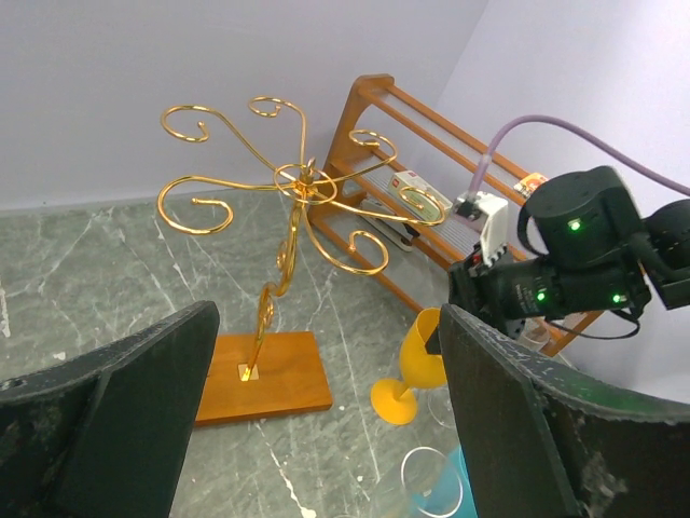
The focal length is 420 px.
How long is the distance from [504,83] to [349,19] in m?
0.358

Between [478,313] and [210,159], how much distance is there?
0.593 m

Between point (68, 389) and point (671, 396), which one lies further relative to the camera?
point (671, 396)

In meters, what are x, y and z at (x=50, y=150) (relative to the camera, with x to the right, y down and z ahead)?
(-0.438, -0.166, 0.622)

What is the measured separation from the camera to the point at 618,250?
0.330 meters

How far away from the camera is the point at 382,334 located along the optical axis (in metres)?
0.711

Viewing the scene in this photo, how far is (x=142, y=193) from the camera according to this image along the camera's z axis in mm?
761

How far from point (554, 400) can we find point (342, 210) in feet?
2.772

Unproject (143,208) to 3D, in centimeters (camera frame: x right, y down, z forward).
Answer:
(-35.0, -9.3, 73.4)

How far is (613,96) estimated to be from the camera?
0.729 metres

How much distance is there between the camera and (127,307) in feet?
1.925

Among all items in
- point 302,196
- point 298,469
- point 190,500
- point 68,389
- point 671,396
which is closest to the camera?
point 68,389

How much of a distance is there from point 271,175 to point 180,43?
1.092 feet

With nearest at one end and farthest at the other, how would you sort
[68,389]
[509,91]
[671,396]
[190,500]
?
[68,389] → [190,500] → [671,396] → [509,91]

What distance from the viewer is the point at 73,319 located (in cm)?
54.7

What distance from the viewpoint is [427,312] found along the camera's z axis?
0.537 meters

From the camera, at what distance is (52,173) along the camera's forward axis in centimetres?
64.8

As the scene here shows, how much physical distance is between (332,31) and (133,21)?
323 millimetres

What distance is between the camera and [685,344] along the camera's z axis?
0.718 m

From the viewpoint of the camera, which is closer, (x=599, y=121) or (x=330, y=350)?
(x=330, y=350)

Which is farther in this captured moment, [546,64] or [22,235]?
[546,64]

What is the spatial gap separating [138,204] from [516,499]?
0.777 meters

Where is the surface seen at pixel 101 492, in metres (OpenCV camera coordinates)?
(-0.048, 0.046, 0.083)
